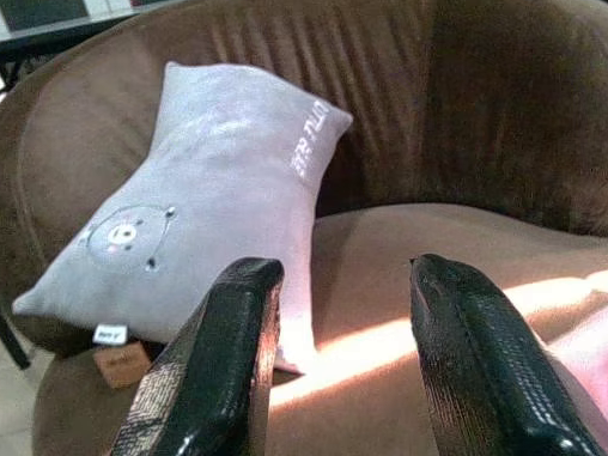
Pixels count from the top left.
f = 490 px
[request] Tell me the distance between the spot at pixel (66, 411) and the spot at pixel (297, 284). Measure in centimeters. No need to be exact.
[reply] 28
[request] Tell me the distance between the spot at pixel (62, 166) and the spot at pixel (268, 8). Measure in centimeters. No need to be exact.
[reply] 39
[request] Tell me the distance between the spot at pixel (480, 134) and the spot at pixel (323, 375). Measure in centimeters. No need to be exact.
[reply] 42
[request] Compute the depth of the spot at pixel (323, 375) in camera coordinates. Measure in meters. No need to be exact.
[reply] 0.45
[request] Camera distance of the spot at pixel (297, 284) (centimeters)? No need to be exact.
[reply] 48
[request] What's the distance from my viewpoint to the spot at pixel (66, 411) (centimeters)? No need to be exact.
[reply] 51
